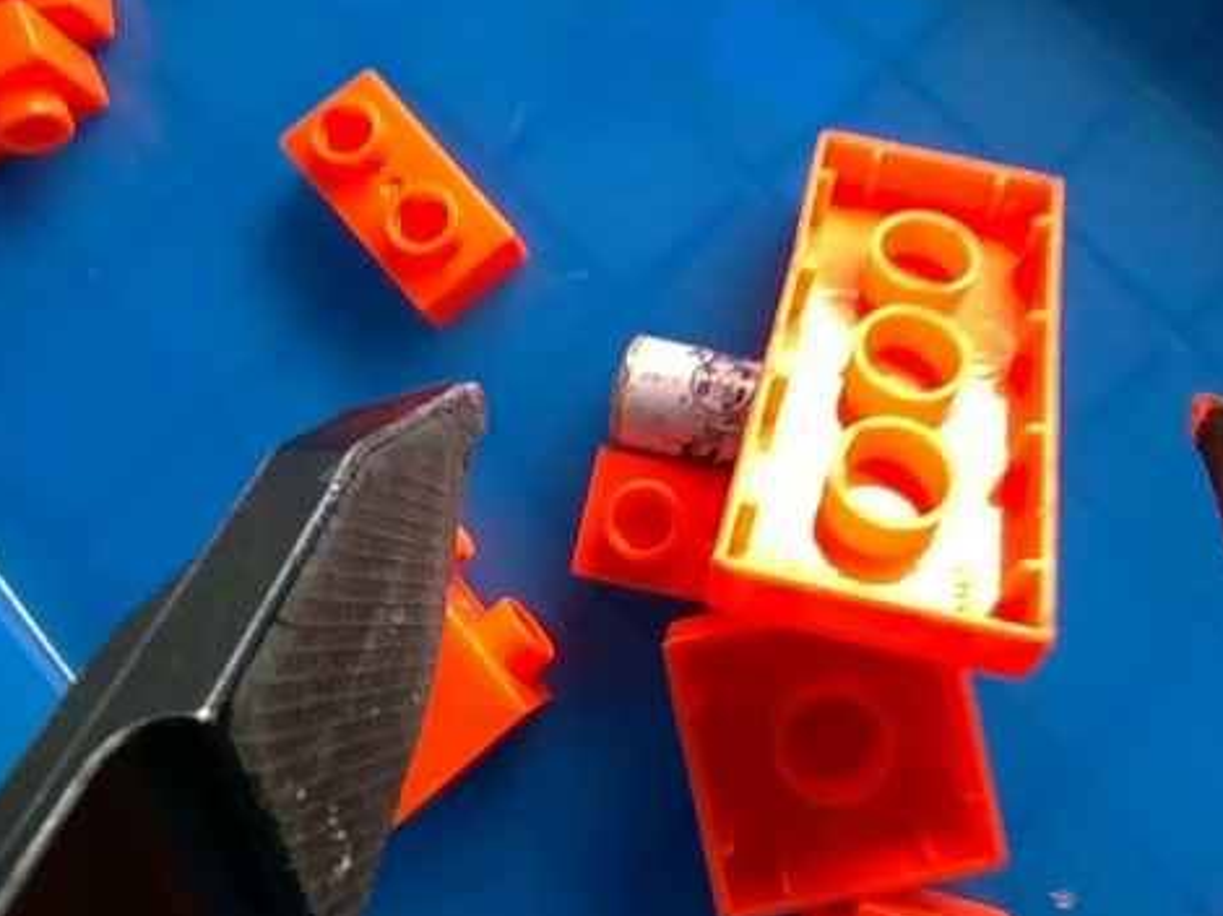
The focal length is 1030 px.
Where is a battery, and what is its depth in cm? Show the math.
Position in the image: (677, 396)
Endpoints: (668, 454), (694, 348)
Size in the image = sqrt((694 - 668)^2 + (454 - 348)^2) = 109 px
Physical size ≈ 1.4 cm
Depth = focal length * physical size / size in the image = 1030 * 1.4 / 109 = 13.2 cm
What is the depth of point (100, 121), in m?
0.148
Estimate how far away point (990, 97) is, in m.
0.150
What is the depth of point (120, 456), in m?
0.135
